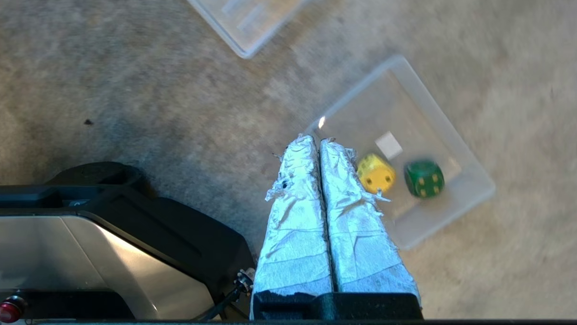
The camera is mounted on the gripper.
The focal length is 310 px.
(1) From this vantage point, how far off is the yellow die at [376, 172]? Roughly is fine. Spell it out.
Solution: Nineteen inches.
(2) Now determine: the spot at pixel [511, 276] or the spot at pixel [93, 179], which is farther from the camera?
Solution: The spot at pixel [511, 276].
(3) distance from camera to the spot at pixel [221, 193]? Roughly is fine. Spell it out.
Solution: Twenty-two inches.
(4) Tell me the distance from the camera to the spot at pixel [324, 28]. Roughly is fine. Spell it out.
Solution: Eighteen inches.
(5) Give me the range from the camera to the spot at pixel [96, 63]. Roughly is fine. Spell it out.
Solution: Nineteen inches.
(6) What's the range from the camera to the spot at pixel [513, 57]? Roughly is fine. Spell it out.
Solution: Nineteen inches.
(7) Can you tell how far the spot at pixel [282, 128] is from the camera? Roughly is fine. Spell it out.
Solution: Twenty inches.
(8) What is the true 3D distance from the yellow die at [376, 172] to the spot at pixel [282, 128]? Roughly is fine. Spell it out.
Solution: Seven inches.
